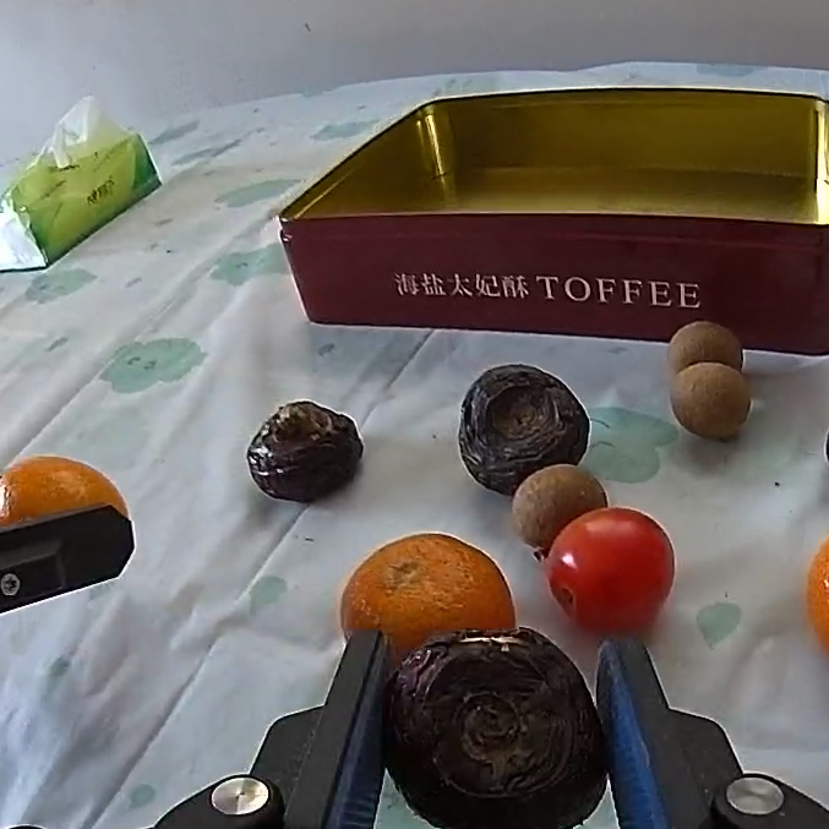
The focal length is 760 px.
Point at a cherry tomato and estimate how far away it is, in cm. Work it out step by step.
Pixel: (611, 566)
Endpoints: (582, 625), (638, 512)
Size in the image = √((638 − 582)² + (625 − 512)²) = 126 px
True size ≈ 3.0 cm
Depth = focal length × true size ÷ size in the image = 760 × 3.0 ÷ 126 = 18.1 cm
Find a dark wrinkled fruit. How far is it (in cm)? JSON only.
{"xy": [496, 748], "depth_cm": 10.0}
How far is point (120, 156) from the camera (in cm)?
52.0
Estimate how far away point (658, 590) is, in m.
0.175
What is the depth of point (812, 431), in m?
0.226
